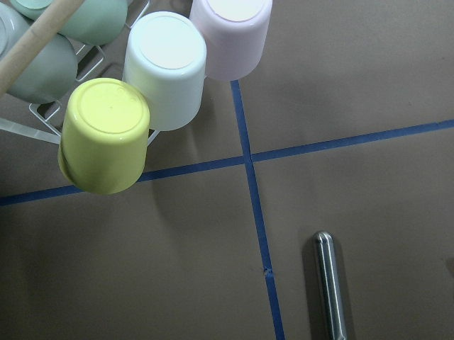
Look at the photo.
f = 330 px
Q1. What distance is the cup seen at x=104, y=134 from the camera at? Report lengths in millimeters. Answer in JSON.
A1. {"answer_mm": 230}

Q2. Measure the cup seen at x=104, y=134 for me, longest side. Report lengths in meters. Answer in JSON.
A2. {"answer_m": 0.098}

